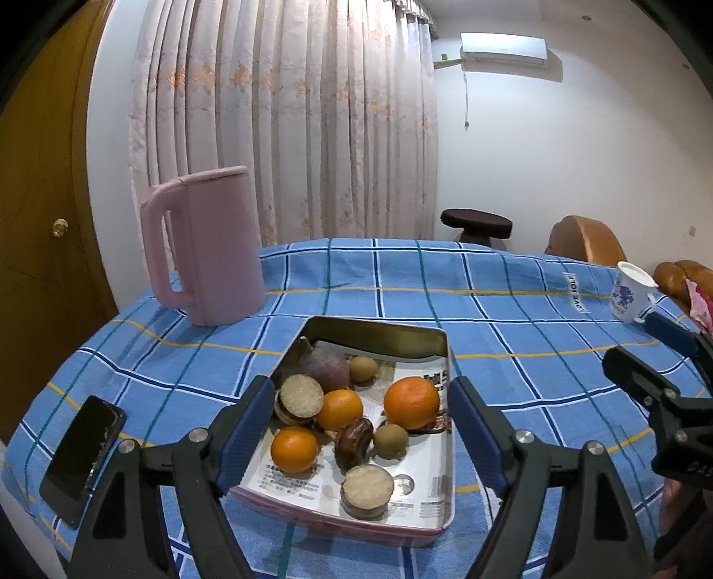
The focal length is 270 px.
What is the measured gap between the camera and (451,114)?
203.4cm

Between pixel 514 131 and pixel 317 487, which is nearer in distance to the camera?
pixel 317 487

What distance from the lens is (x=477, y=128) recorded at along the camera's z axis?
2004 millimetres

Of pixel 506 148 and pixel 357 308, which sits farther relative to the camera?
pixel 506 148

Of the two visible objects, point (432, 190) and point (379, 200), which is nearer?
point (379, 200)

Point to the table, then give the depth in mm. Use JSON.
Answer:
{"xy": [535, 356], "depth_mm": 291}

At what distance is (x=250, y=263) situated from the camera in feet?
1.220

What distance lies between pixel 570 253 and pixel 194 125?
196.9cm

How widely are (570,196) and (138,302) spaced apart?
2937mm

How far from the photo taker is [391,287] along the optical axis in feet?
1.439

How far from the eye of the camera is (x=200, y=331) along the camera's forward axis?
0.344 metres

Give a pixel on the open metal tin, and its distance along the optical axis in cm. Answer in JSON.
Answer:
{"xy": [379, 332], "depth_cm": 28.9}

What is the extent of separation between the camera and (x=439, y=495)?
0.523ft

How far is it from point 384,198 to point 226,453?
6.307 ft

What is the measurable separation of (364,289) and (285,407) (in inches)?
11.06

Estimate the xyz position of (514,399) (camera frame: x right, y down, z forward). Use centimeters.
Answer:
(15.8, 9.5, 23.6)

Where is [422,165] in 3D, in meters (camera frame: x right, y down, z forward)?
(0.543, -1.216, 2.078)

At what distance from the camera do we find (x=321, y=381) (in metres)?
0.226

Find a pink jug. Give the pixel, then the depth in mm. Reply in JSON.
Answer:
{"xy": [210, 245], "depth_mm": 313}

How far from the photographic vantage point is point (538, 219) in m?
2.106
